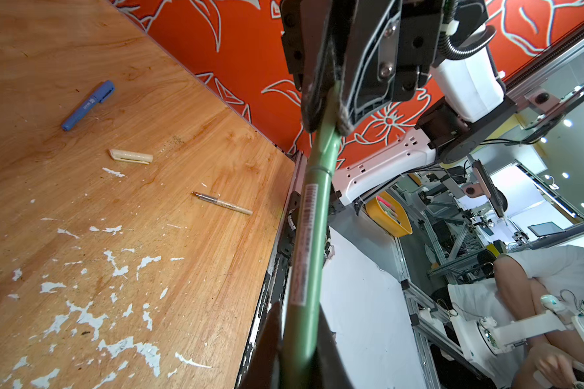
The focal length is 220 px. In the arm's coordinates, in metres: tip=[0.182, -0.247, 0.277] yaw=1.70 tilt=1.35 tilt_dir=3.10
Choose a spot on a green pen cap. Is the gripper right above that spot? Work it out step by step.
Green pen cap: at (326, 140)
Going straight down, the gripper lands: below the image
Error right in the image ≈ -0.019 m
Error up in the image ≈ 0.048 m
Image right, in the arm's axes = (cos(yaw), sin(yaw)) = (cos(1.70), sin(1.70)) = (-0.129, 0.992)
Image up, in the arm's axes = (-sin(yaw), cos(yaw)) = (-0.992, -0.129)
Move = error right × image right + error up × image up = -0.019 × (-0.129, 0.992) + 0.048 × (-0.992, -0.129) = (-0.045, -0.025) m
Goal = tip + move = (0.182, -0.247) + (-0.045, -0.025) = (0.137, -0.272) m
Distance to move = √((-0.045)² + (-0.025)²) = 0.051 m
Lined up (within 0.02 m)? 0.051 ≥ 0.02, so no
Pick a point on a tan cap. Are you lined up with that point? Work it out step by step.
Tan cap: at (131, 156)
Going straight down, the gripper lands: below the image
Error right in the image ≈ -0.142 m
Error up in the image ≈ 0.265 m
Image right, in the arm's axes = (cos(yaw), sin(yaw)) = (cos(1.70), sin(1.70)) = (-0.129, 0.992)
Image up, in the arm's axes = (-sin(yaw), cos(yaw)) = (-0.992, -0.129)
Move = error right × image right + error up × image up = -0.142 × (-0.129, 0.992) + 0.265 × (-0.992, -0.129) = (-0.245, -0.175) m
Goal = tip + move = (0.182, -0.247) + (-0.245, -0.175) = (-0.063, -0.422) m
Distance to move = √((-0.245)² + (-0.175)²) = 0.301 m
Lined up (within 0.02 m)? 0.301 ≥ 0.02, so no
